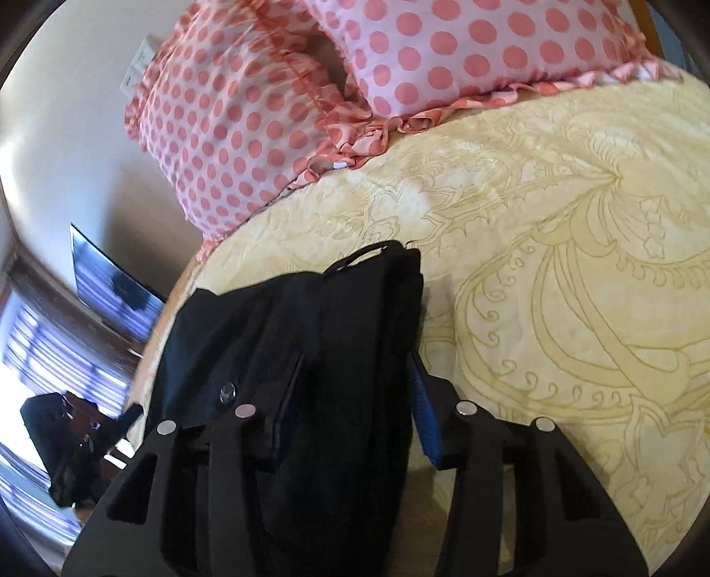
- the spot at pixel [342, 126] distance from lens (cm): 31.5
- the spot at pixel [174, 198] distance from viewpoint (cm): 65.0
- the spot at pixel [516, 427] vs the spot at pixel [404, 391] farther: spot at pixel [404, 391]
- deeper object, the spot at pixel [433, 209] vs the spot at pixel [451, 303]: spot at pixel [433, 209]
